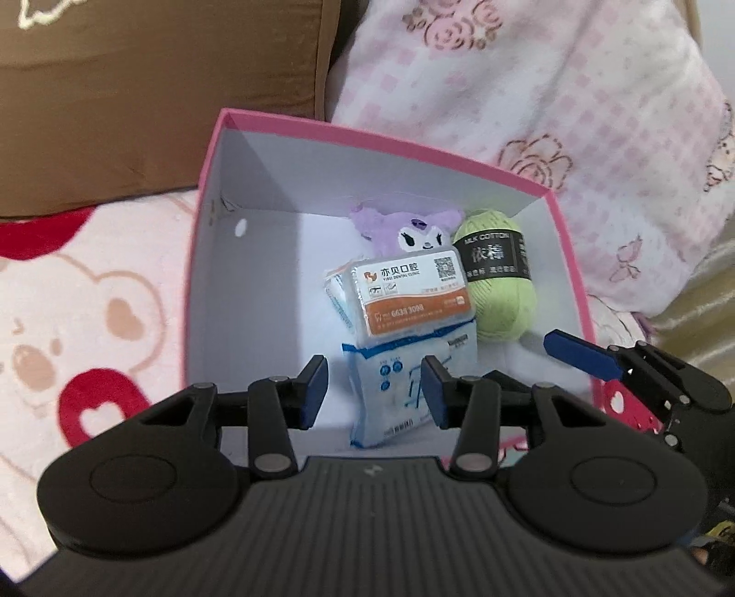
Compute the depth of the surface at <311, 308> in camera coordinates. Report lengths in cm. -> 26.9 centimeters
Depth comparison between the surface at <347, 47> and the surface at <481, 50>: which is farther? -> the surface at <347, 47>
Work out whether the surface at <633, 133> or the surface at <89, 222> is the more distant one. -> the surface at <633, 133>
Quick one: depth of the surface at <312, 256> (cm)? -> 28.5 centimeters
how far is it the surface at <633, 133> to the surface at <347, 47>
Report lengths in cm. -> 29.6 centimeters
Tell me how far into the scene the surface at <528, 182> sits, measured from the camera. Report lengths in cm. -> 27.1 centimeters
